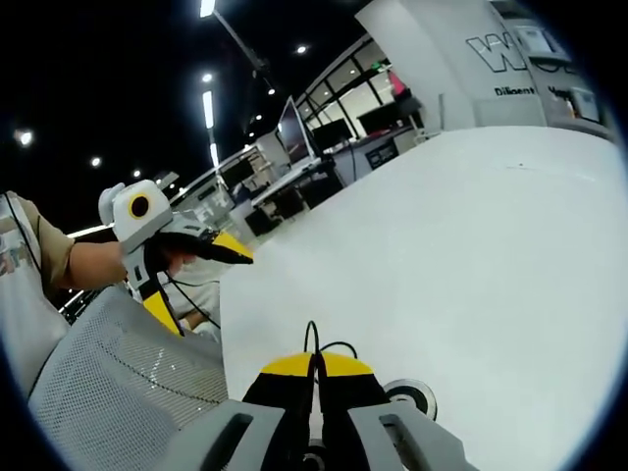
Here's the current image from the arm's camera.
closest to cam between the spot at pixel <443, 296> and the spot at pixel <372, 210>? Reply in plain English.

The closer one is the spot at pixel <443, 296>.

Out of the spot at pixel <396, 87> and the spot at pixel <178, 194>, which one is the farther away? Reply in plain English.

The farther one is the spot at pixel <178, 194>.

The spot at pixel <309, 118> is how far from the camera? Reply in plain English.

Its depth is about 3.92m.

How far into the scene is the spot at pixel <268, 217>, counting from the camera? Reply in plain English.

It's 3.41m away.

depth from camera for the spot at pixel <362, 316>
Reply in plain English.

Roughly 0.18m.

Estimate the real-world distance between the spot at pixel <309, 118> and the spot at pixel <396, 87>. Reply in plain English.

It comes to 2.67m.

